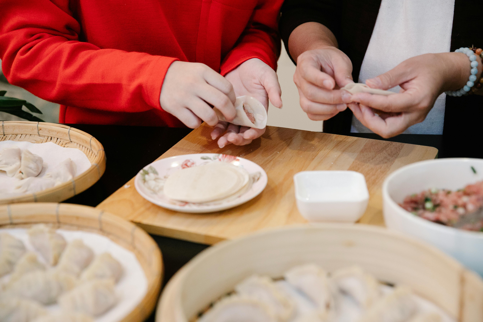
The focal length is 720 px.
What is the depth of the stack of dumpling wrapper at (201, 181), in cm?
75.2
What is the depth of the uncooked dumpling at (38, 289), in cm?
62.2
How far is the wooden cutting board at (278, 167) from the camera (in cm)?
80.8
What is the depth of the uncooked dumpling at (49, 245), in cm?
66.3
